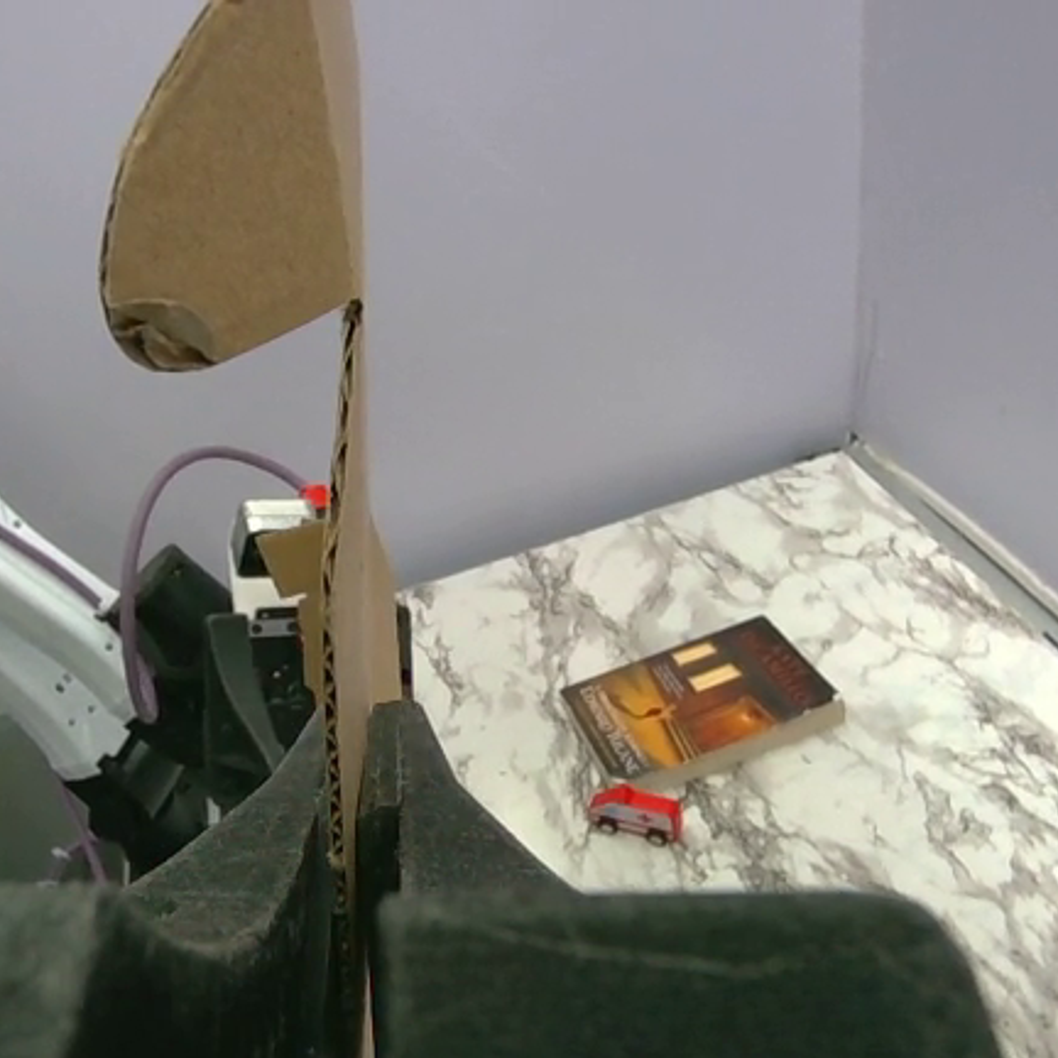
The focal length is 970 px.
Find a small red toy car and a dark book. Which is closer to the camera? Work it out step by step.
Small red toy car: at (645, 814), depth ≈ 71.8 cm
Dark book: at (679, 716), depth ≈ 79.5 cm
Compare the depths: 71.8 < 79.5
Closer: small red toy car
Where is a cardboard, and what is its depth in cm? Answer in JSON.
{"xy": [238, 221], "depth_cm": 12.5}
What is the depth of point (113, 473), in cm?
92.2
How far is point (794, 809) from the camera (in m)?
0.73
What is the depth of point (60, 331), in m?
0.83
